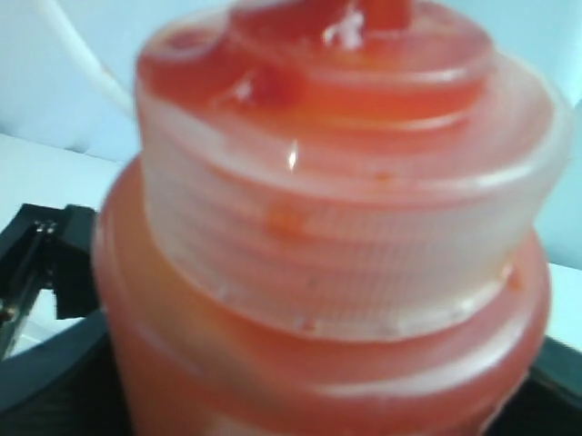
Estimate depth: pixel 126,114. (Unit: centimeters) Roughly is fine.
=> 72
